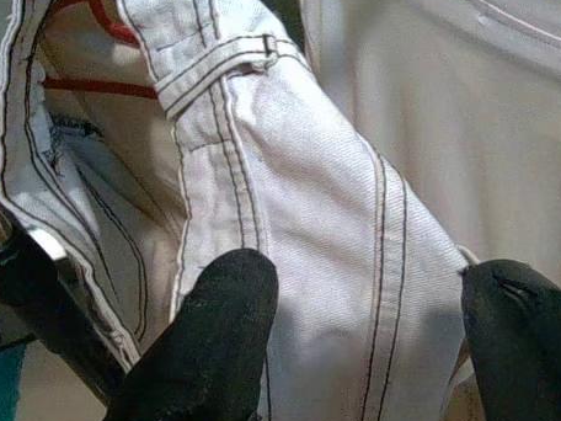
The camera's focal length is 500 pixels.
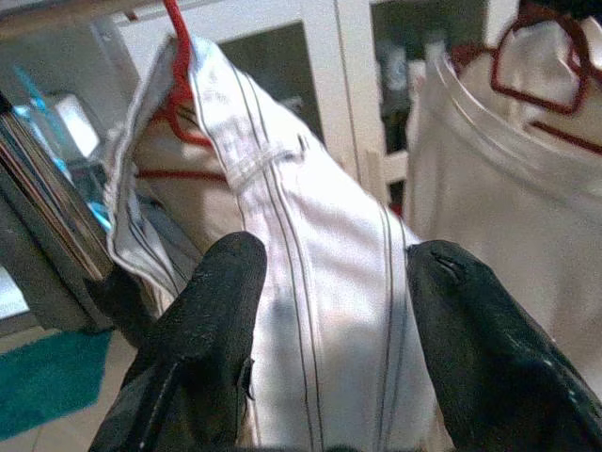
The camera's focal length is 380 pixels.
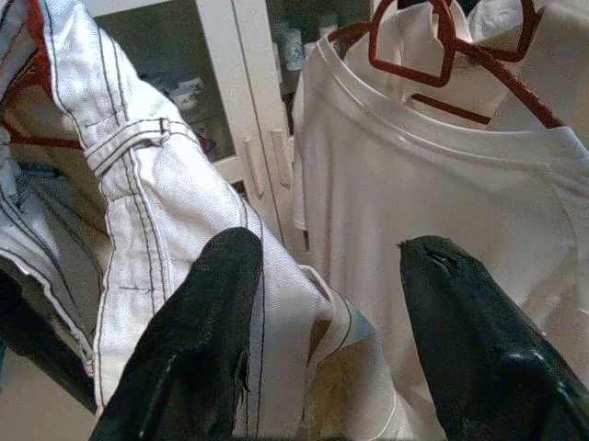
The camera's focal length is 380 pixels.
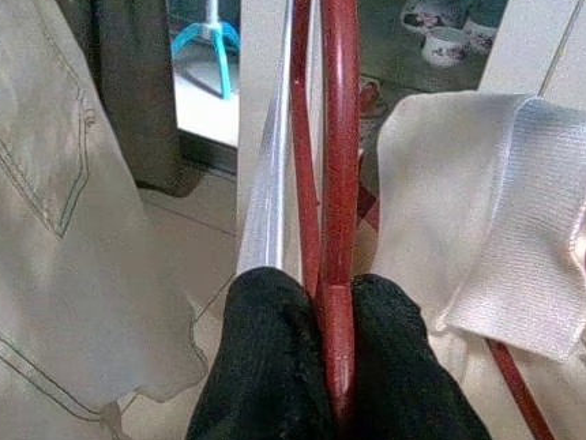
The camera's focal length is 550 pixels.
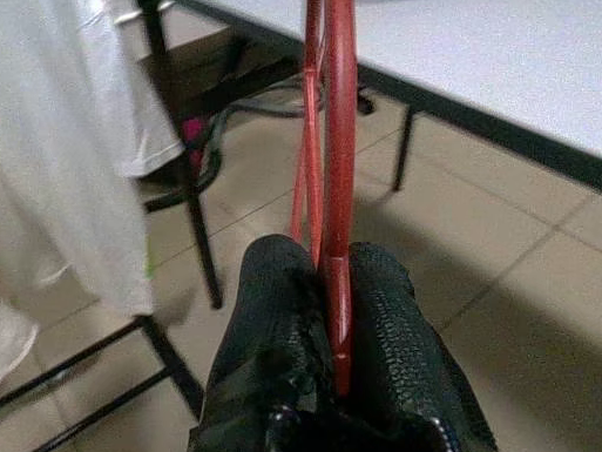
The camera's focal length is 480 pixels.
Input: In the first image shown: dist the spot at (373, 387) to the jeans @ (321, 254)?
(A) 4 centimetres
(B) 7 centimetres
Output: A
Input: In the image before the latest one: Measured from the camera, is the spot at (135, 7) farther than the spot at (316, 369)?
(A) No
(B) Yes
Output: B
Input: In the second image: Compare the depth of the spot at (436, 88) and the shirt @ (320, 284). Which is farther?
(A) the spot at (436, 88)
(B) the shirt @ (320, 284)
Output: A
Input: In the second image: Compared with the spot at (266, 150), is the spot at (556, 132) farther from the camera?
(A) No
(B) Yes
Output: B
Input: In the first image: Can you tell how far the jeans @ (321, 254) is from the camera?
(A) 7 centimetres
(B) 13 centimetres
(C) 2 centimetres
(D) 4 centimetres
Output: B
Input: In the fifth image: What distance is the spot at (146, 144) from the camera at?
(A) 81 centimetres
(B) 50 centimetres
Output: B
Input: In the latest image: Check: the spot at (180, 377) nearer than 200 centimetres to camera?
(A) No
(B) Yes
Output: B
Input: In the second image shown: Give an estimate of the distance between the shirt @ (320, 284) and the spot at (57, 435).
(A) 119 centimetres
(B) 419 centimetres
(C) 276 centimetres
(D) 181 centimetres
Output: A
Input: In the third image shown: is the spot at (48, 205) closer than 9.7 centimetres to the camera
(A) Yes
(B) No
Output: B
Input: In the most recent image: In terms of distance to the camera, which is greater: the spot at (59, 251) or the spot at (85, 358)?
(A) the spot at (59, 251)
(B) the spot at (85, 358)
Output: B
